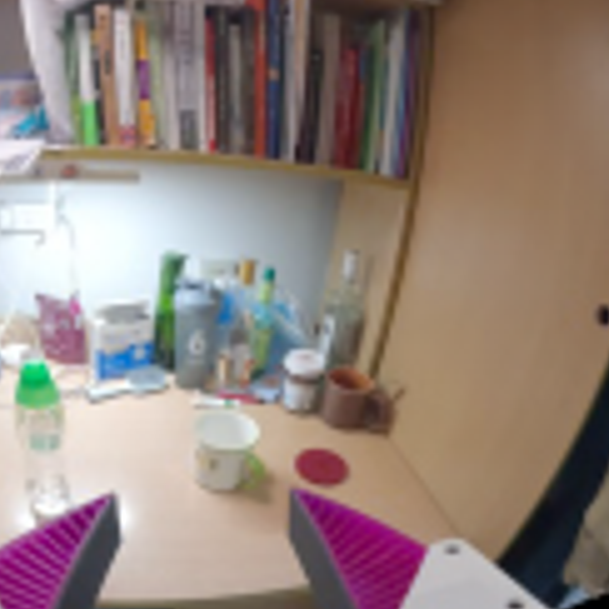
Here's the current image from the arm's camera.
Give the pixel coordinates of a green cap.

x=37, y=386

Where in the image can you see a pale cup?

x=227, y=451

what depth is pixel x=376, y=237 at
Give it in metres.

~0.871 m

